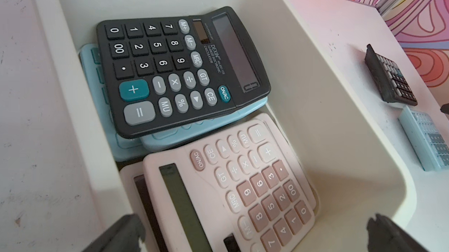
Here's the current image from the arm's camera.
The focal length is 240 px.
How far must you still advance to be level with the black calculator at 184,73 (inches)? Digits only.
6.1

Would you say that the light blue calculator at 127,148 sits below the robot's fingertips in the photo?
no

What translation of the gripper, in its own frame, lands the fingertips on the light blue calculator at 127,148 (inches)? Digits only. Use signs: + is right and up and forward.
-4.2, -1.7, 3.9

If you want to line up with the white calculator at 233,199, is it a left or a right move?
left

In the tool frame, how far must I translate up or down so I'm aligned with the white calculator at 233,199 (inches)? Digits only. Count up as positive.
-3.2

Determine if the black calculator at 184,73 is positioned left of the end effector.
yes

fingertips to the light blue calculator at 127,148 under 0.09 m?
no

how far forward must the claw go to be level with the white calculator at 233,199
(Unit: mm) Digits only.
84

